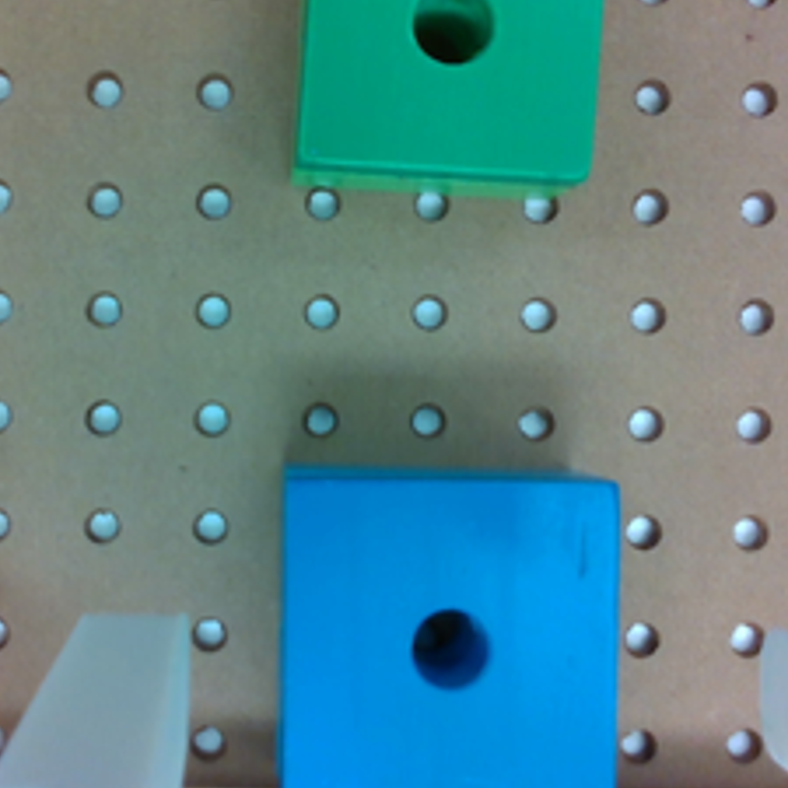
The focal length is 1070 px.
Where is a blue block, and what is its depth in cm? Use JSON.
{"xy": [450, 632], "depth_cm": 24.9}
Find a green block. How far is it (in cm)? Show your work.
Pixel: (450, 71)
Endpoints: (304, 60), (597, 76)
Size in the image = √((597 − 304)² + (76 − 60)²) = 293 px
True size ≈ 6.0 cm
Distance from the camera = focal length × true size ÷ size in the image = 1070 × 6.0 ÷ 293 = 21.9 cm
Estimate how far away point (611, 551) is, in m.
0.222
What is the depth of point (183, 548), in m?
0.251
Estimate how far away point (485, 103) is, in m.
0.219
